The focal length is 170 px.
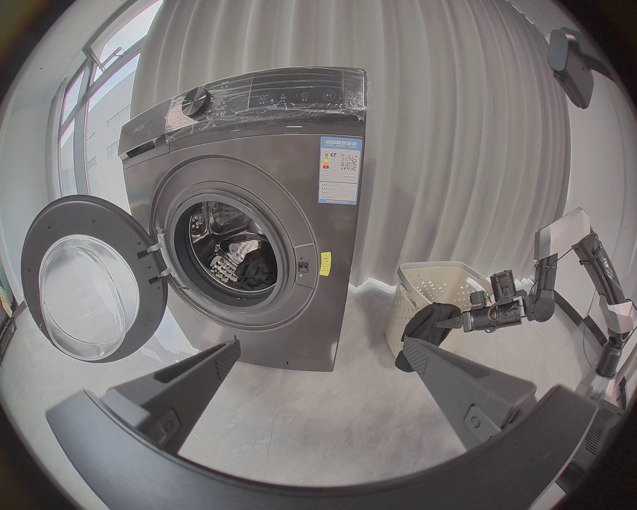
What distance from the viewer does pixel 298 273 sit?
0.370 metres

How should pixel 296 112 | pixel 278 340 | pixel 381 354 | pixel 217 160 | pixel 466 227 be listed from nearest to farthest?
pixel 296 112, pixel 217 160, pixel 278 340, pixel 381 354, pixel 466 227

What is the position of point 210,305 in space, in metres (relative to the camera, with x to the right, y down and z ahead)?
(-0.313, 0.149, 0.440)

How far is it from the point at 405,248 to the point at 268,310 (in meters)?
0.807

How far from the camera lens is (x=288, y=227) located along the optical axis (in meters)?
0.326

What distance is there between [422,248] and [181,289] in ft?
3.776

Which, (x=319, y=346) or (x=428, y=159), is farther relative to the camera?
(x=428, y=159)

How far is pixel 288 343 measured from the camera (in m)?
0.479

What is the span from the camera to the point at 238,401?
441 mm

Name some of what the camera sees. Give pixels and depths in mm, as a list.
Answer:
- dark garment (254, 266): 542 mm

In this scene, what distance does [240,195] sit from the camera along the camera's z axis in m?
0.302

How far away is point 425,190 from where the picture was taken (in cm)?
77.3

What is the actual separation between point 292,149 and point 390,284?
1.003 metres

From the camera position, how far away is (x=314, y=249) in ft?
1.105

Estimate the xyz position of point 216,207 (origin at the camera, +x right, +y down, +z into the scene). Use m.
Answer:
(-0.410, -0.188, 0.627)

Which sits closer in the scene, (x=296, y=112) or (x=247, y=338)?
(x=296, y=112)

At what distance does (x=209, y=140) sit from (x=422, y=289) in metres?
0.871

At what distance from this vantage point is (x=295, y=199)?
293mm
